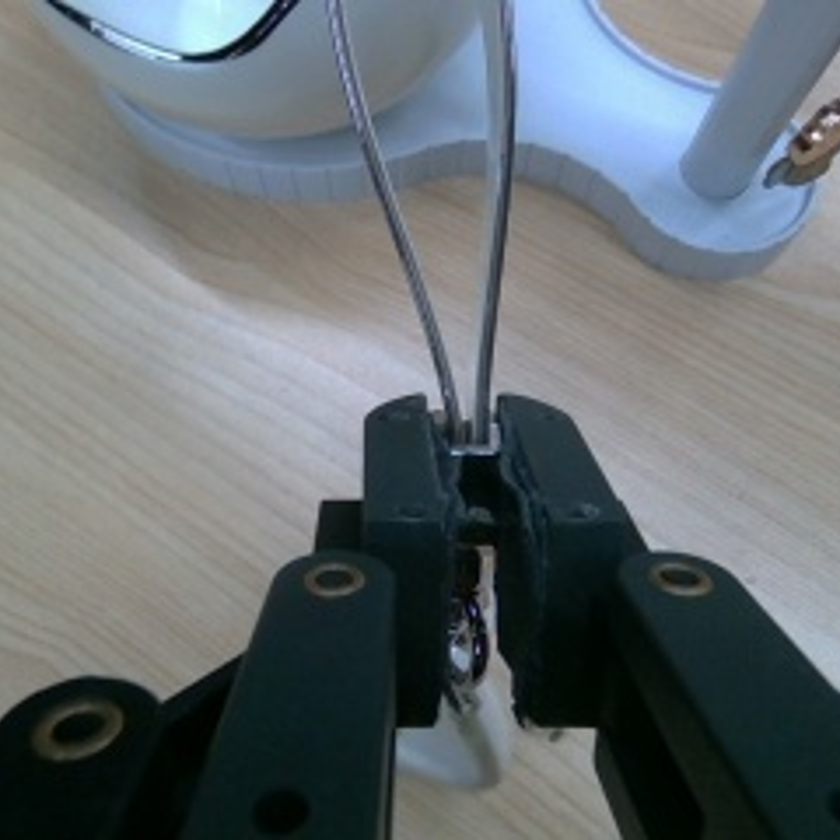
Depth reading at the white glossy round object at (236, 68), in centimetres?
16.3

